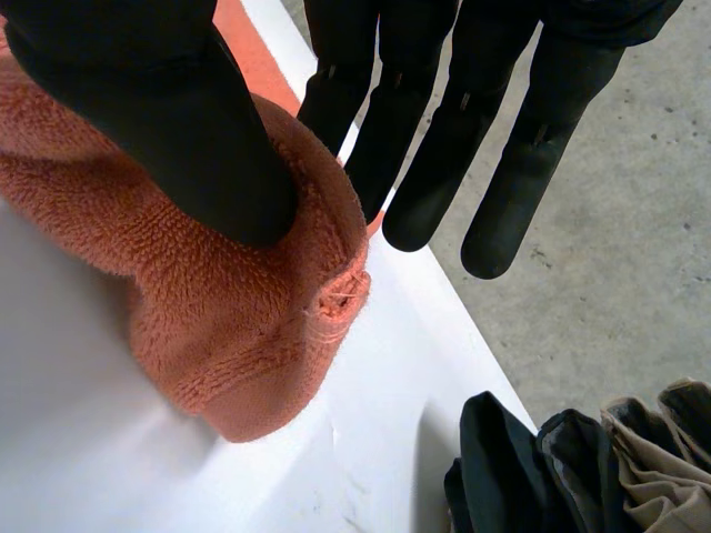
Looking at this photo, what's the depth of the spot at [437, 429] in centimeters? 29.5 centimeters
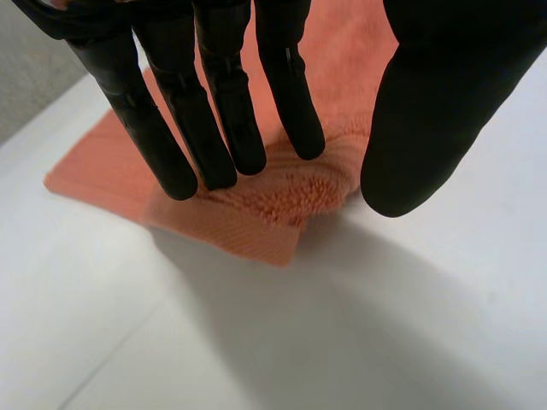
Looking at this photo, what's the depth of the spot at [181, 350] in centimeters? 15.8 centimeters
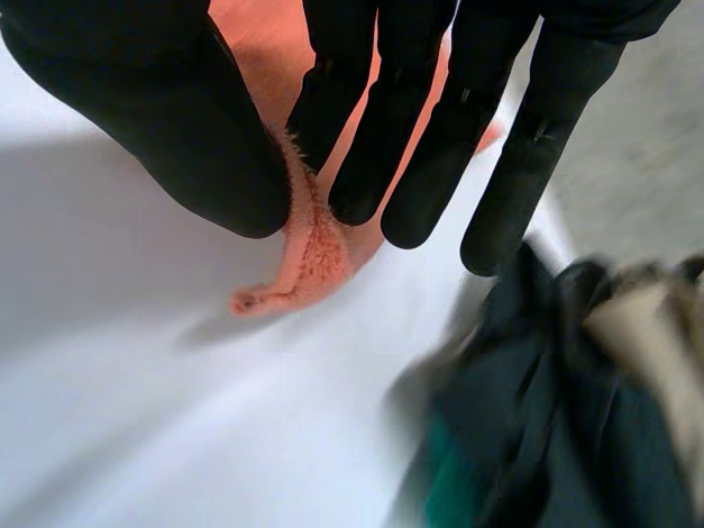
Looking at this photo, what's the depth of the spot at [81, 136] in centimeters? 15.5 centimeters
